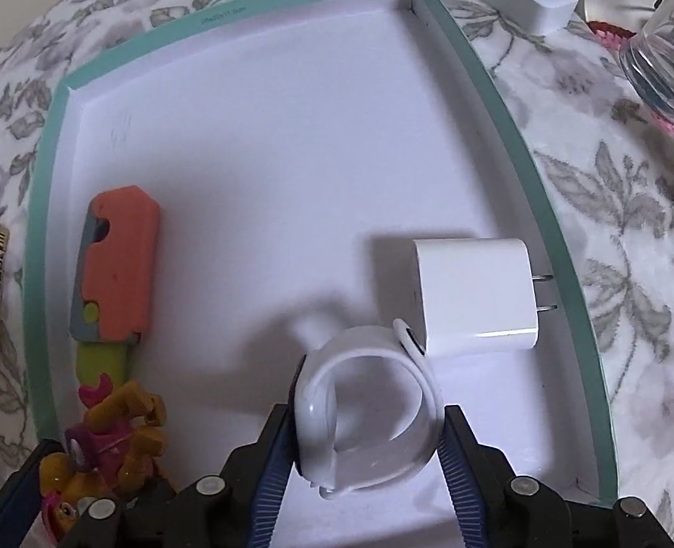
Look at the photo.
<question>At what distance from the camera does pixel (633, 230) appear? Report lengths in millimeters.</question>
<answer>It's 151 millimeters away.</answer>
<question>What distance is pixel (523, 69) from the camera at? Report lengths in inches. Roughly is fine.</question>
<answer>Close to 7 inches.</answer>
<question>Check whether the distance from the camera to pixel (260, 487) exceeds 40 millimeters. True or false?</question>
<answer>true</answer>
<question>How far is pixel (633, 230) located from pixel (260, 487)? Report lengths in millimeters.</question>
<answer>I'd say 200 millimeters.</answer>
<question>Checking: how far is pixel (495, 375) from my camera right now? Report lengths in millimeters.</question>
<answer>About 139 millimeters from the camera.</answer>
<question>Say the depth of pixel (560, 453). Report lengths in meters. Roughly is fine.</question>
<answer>About 0.13 meters.</answer>
